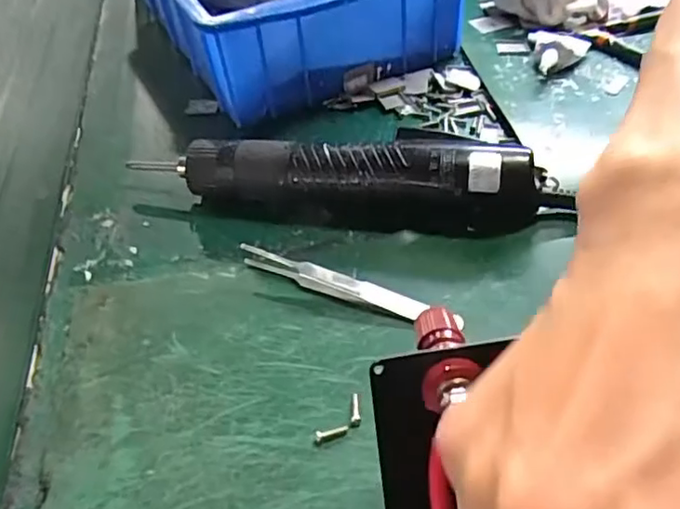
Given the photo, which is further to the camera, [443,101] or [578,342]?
[443,101]

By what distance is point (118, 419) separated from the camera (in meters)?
0.279

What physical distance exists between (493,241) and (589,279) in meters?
0.178

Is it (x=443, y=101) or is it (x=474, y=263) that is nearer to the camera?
(x=474, y=263)

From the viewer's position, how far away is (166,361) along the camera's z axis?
0.974 ft

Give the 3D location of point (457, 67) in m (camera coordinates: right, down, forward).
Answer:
(0.088, -0.140, 0.443)

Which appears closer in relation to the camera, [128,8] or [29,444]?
[29,444]

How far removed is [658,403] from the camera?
0.396ft

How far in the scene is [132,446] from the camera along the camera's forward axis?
0.270m

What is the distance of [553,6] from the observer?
44.0 cm

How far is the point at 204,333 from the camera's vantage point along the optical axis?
1.003 feet

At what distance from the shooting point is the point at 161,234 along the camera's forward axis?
35.8 cm

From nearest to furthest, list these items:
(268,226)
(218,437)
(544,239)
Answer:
(218,437) → (544,239) → (268,226)

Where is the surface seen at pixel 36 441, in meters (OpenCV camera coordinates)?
(-0.126, 0.078, 0.278)

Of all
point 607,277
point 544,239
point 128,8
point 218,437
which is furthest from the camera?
point 128,8

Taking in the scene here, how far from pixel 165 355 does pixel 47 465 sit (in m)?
0.062

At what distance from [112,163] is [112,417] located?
0.599 ft

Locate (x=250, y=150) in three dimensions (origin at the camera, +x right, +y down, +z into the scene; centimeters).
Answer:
(-4.9, -5.8, 34.6)

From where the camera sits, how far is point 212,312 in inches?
12.36

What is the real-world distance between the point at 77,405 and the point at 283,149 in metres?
0.159

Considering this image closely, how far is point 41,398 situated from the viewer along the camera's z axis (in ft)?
0.959

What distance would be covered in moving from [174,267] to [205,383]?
7.7cm

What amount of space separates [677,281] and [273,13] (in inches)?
11.25
